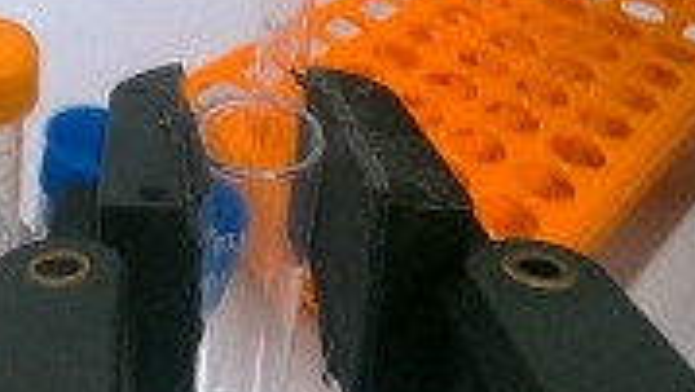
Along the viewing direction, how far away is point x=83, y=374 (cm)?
Point x=83, y=374 sits about 6.0cm away.
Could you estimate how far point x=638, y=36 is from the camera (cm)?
Estimated at 35.4cm.
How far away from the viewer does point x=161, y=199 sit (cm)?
The camera is 7.9cm from point x=161, y=199.
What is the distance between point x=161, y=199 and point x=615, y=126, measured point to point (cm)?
That's roughly 25.1cm.
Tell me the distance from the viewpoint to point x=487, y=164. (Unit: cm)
Maybe 26.9cm.
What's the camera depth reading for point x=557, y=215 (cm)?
Roughly 25.9cm from the viewpoint.
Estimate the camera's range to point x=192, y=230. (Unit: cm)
Around 8.1cm.
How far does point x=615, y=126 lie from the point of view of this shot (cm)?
30.6cm or so.
